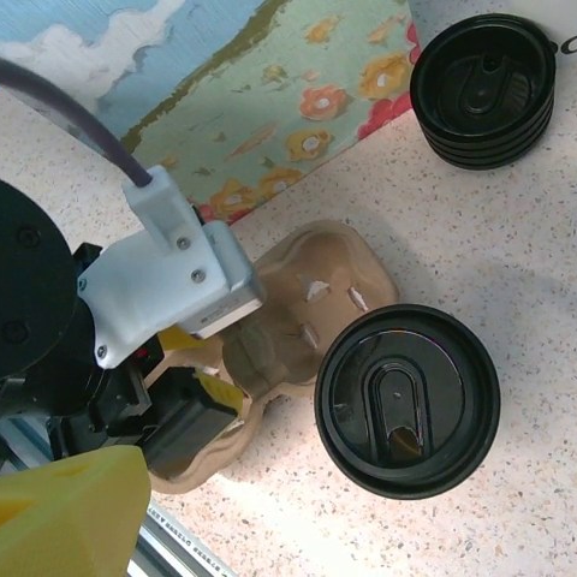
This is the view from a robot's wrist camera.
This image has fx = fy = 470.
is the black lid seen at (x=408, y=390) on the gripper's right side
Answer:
Yes
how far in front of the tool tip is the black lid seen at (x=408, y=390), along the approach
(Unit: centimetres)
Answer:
10.1
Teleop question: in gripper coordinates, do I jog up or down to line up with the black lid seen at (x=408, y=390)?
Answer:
down
